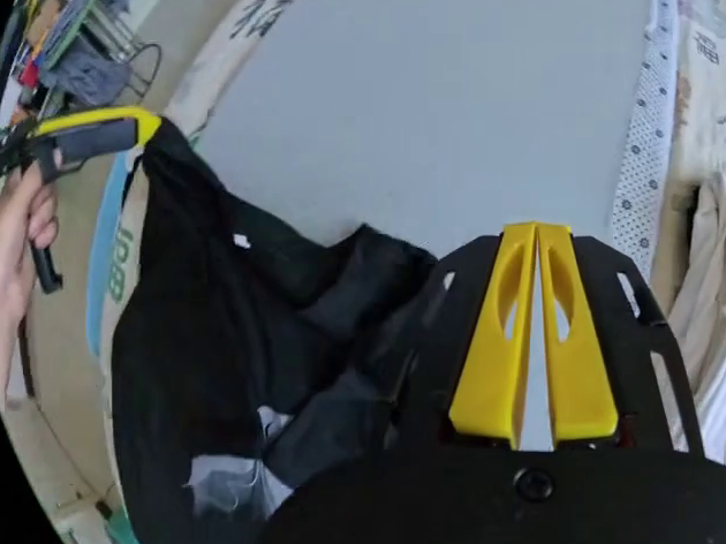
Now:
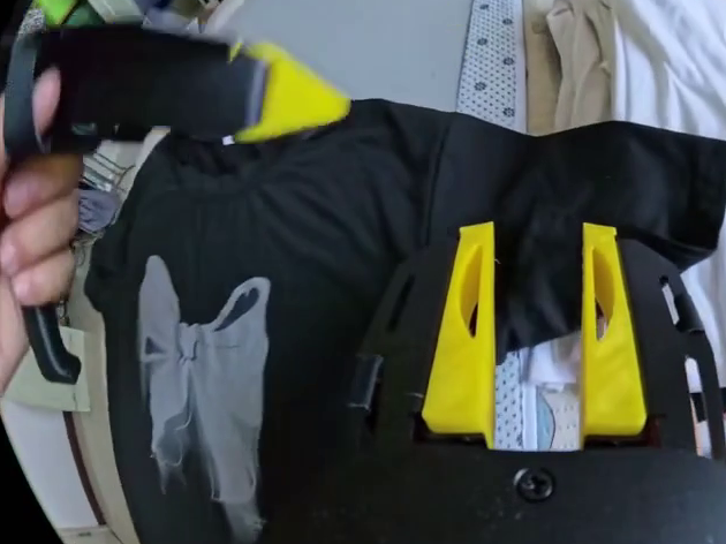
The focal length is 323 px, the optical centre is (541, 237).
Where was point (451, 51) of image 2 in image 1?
[600, 208]
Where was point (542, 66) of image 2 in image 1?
[669, 252]
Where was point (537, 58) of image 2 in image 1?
[667, 241]
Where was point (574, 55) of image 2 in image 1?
[706, 280]
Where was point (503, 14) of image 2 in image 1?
[653, 171]
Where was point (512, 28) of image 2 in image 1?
[657, 196]
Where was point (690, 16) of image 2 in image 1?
out of view
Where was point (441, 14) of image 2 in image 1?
[597, 143]
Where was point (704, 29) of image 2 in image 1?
out of view
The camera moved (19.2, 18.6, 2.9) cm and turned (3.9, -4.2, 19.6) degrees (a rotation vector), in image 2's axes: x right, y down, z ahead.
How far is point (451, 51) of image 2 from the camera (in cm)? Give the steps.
In image 1: (600, 208)
Lens distortion: too large to triangulate
Depth by eye ≈ 34.0 cm
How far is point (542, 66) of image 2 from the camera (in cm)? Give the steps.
In image 1: (669, 252)
Lens distortion: too large to triangulate
Depth by eye ≈ 34.4 cm
